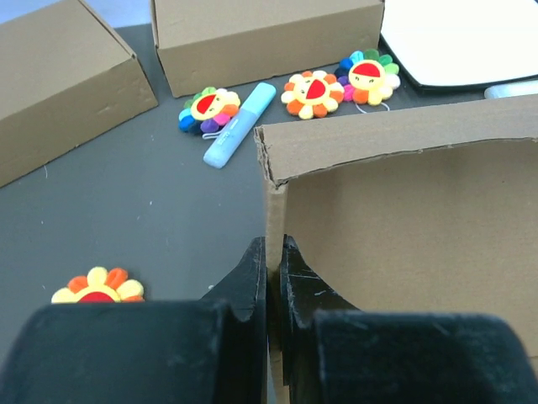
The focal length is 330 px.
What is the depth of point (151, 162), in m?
0.341
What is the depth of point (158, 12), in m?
0.381
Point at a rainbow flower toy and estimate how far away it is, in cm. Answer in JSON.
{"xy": [366, 75], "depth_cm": 36.2}
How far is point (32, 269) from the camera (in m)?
0.284
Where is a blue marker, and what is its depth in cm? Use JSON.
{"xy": [238, 128], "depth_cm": 33.8}
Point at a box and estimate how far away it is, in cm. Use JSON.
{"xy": [73, 82], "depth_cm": 32.3}
